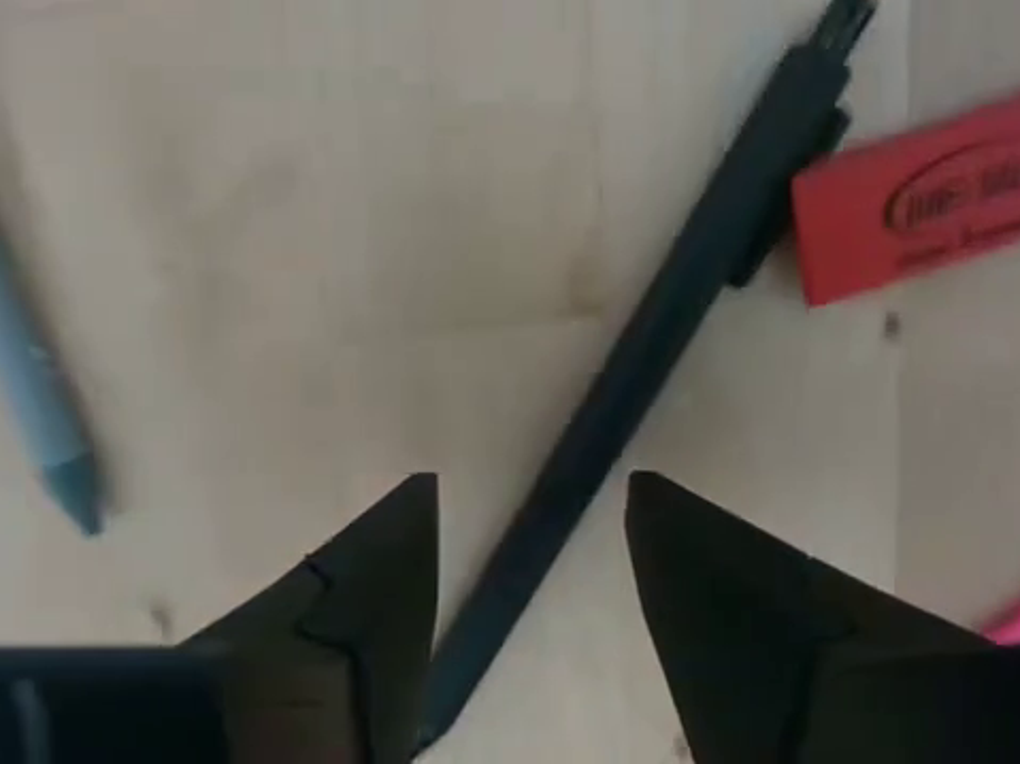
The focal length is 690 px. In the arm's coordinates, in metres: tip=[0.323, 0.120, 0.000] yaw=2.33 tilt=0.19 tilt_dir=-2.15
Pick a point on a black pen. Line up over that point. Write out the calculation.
Black pen: at (648, 360)
Spot straight below the gripper: (536, 495)
Gap right in the picture ≈ 0.018 m
Gap up in the picture ≈ 0.023 m
Picture right, in the arm's axes = (cos(yaw), sin(yaw)) = (cos(2.33), sin(2.33)) = (-0.688, 0.725)
Picture up, in the arm's axes = (-sin(yaw), cos(yaw)) = (-0.725, -0.688)
Move = gap right · picture right + gap up · picture up = 0.018 · (-0.688, 0.725) + 0.023 · (-0.725, -0.688) = (-0.029, -0.003) m
New position = tip + move = (0.323, 0.120) + (-0.029, -0.003) = (0.294, 0.117) m
Distance to move = √((-0.029)² + (-0.003)²) = 0.029 m
Lined up already (within 0.02 m)? 0.029 ≥ 0.02, so no
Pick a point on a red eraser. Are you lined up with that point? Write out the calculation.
Red eraser: at (959, 188)
Spot straight below the gripper: (536, 495)
Gap right in the picture ≈ 0.062 m
Gap up in the picture ≈ 0.049 m
Picture right, in the arm's axes = (cos(yaw), sin(yaw)) = (cos(2.33), sin(2.33)) = (-0.688, 0.725)
Picture up, in the arm's axes = (-sin(yaw), cos(yaw)) = (-0.725, -0.688)
Move = gap right · picture right + gap up · picture up = 0.062 · (-0.688, 0.725) + 0.049 · (-0.725, -0.688) = (-0.078, 0.011) m
New position = tip + move = (0.323, 0.120) + (-0.078, 0.011) = (0.245, 0.131) m
Distance to move = √((-0.078)² + 0.011²) = 0.079 m
Lined up (within 0.02 m)? 0.079 ≥ 0.02, so no
